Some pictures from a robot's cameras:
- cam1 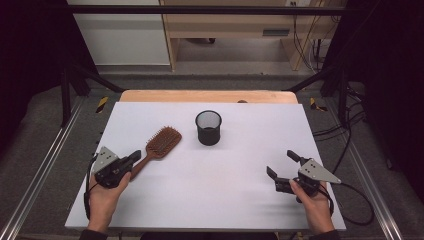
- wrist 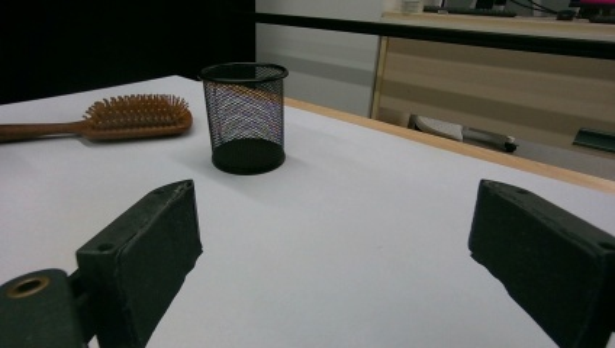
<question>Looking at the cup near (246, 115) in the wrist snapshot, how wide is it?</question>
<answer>The cup near (246, 115) in the wrist snapshot: about 0.075 metres.</answer>
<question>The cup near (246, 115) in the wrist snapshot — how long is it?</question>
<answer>Looks like 0.127 metres.</answer>
